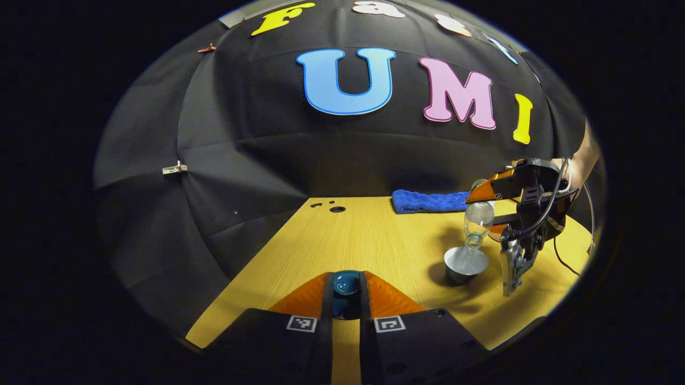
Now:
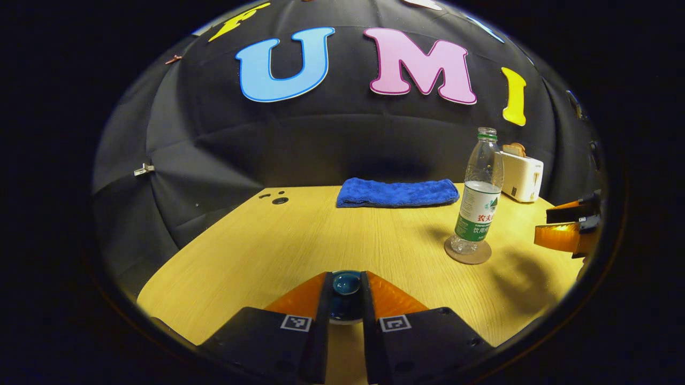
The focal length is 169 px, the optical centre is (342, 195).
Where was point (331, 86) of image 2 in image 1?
[391, 107]
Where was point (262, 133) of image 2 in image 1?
[321, 143]
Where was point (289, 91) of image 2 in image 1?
[357, 107]
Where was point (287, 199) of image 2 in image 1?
[343, 207]
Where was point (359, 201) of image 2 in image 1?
[416, 208]
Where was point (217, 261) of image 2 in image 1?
[312, 269]
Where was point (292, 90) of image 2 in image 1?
[360, 106]
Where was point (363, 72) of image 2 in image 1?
[417, 97]
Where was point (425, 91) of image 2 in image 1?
[461, 119]
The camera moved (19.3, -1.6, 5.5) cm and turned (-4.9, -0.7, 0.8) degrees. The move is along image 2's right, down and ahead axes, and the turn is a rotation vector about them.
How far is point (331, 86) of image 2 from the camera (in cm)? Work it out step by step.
Same point in image 1: (391, 107)
Lens distortion: too large to triangulate
Depth by eye ≈ 38.8 cm
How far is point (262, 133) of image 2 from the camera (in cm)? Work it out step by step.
Same point in image 1: (321, 143)
Lens distortion: too large to triangulate
Depth by eye ≈ 47.2 cm
